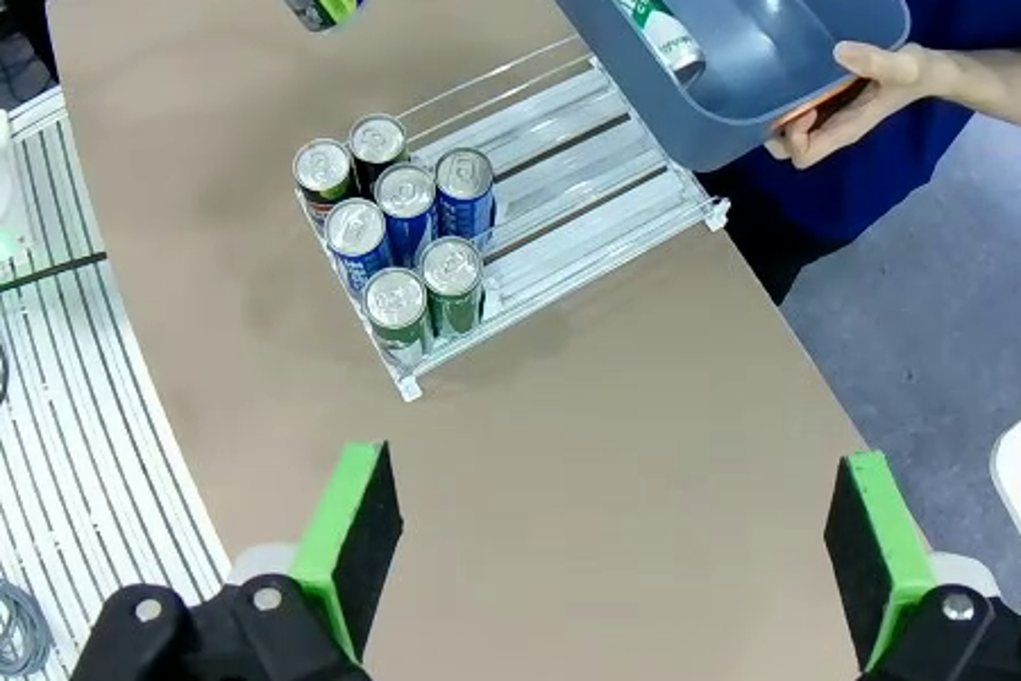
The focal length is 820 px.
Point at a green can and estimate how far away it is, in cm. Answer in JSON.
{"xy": [452, 266], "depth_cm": 65.8}
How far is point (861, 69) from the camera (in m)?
0.53
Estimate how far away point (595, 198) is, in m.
0.85
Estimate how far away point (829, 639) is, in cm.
70.1
